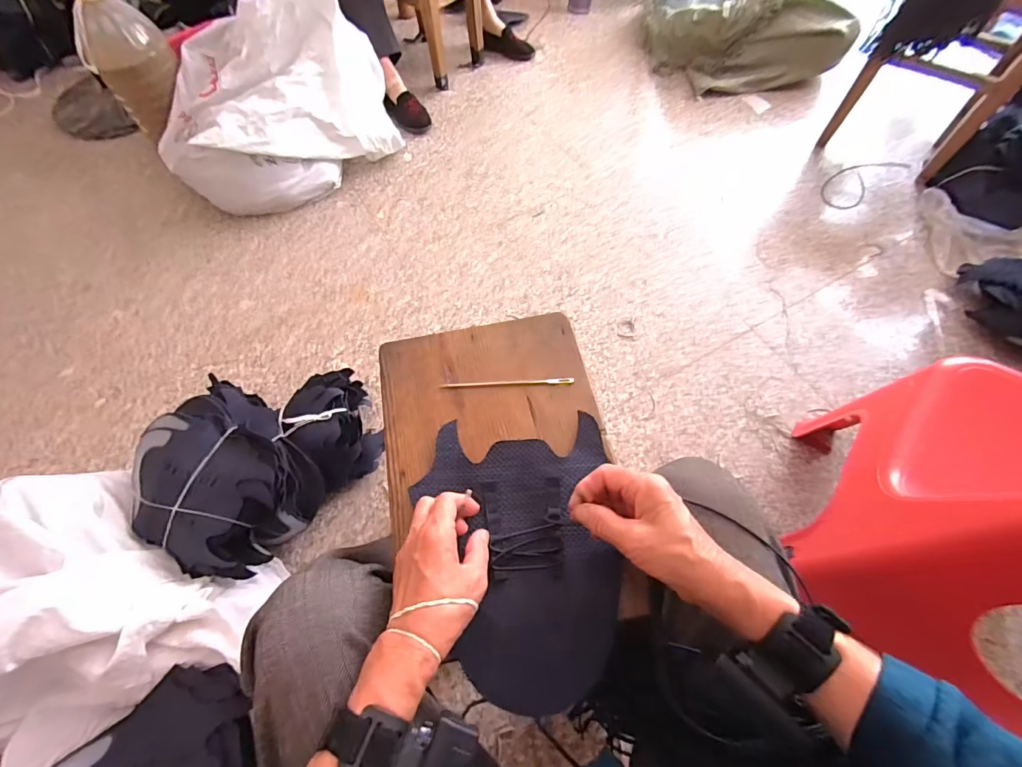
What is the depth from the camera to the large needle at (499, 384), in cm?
49.6
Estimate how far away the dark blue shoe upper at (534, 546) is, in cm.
40.5
